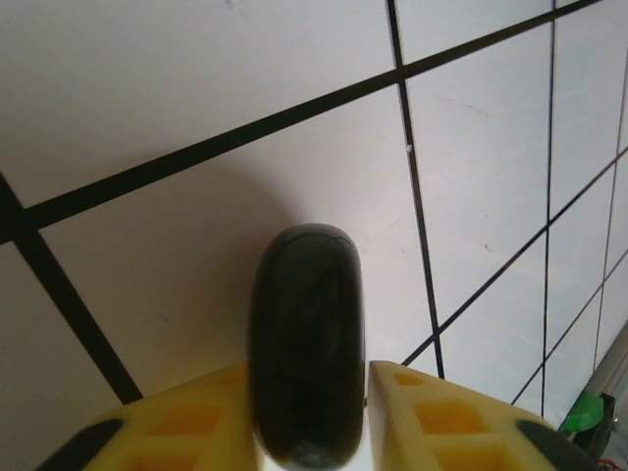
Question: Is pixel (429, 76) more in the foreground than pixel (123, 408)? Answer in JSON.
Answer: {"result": false}

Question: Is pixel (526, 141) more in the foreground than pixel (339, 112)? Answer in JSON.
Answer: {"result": false}

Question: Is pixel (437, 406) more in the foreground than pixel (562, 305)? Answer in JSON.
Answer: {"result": true}

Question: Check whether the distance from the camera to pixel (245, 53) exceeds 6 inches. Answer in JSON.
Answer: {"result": false}

